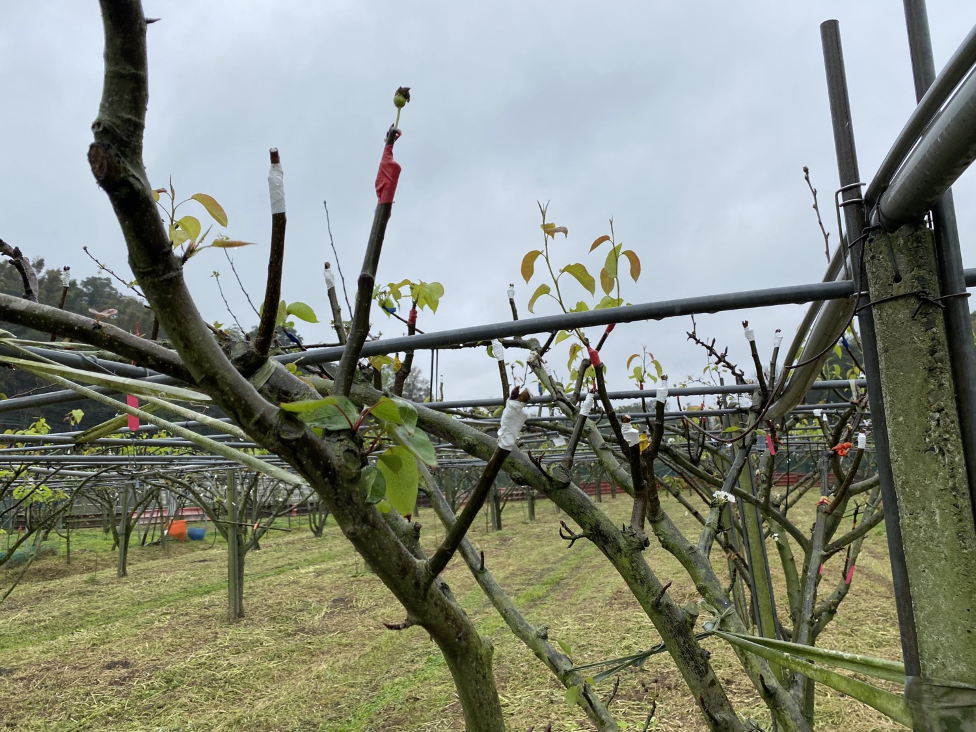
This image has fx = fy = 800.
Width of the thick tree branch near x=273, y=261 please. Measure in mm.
About 14 mm
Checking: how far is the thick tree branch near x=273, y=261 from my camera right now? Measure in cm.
About 71.9 cm
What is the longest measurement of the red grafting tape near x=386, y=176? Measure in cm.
About 5.2 cm
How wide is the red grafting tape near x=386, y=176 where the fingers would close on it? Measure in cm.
About 2.1 cm
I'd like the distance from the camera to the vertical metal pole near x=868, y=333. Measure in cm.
About 110.8 cm
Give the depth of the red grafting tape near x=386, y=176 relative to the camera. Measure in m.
About 0.716 m
